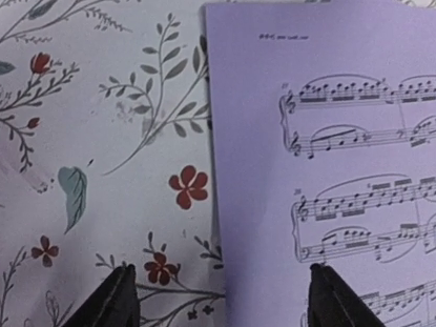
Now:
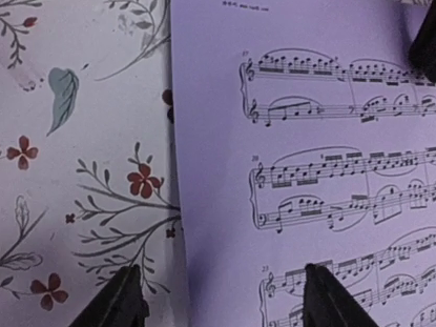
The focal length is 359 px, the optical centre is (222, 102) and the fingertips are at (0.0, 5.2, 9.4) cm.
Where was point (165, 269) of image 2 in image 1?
out of view
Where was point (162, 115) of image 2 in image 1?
[171, 201]
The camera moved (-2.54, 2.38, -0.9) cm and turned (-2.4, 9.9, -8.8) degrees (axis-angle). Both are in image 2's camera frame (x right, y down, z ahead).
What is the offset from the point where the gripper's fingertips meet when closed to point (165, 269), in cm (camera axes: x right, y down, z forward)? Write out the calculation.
Match in image 1: out of view, so can't triangulate
Depth by eye: about 12.6 cm
Right of the camera: about -2.2 cm
Down from the camera: about 6.4 cm
Offset = (right, down, depth) - fingertips = (-2.2, 6.4, 12.6) - (0.0, 5.2, 9.4) = (-2.2, 1.2, 3.2) cm
Between the fingers? no
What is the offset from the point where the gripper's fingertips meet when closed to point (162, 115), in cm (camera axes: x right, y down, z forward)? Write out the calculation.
Match in image 1: (171, 201)
Lens distortion: small
With the camera's turn undone = (171, 201) rotated by (2.4, -9.9, 8.8) degrees = (92, 175)
Parallax in x = 92 - 162 = -70 px
Pixels from centre = 92 - 222 = -130 px
Depth = (focal length * move right - pixels from centre * move ahead) / parallax = (359 * (-2.54) - (-130) * (-0.9)) / (-70) = (-911.86 - 117) / (-70) = -1028.86 / (-70) = 14.7 cm
Right of the camera = (x - centre x) * depth / focal length = (162 - 222) * 14.7 / 359 = -2.5 cm
Down from the camera = (y - centre y) * depth / focal length = (115 - 102) * 14.7 / 359 = 0.5 cm
Offset = (right, down, depth) - fingertips = (-2.5, 0.5, 14.7) - (0.0, 5.2, 9.4) = (-2.5, -4.7, 5.3) cm
Between the fingers? no
